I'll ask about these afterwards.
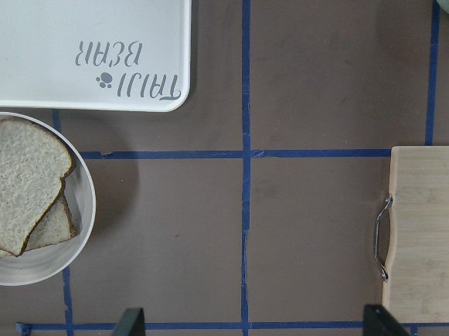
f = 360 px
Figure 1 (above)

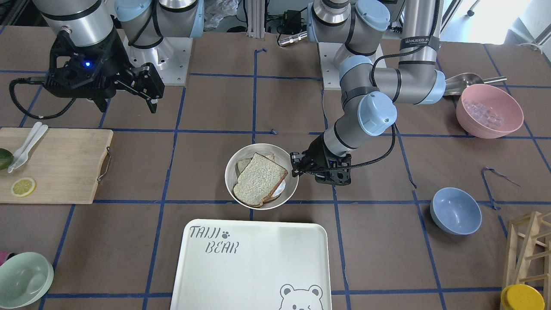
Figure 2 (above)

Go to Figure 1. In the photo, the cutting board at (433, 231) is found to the right of the gripper.
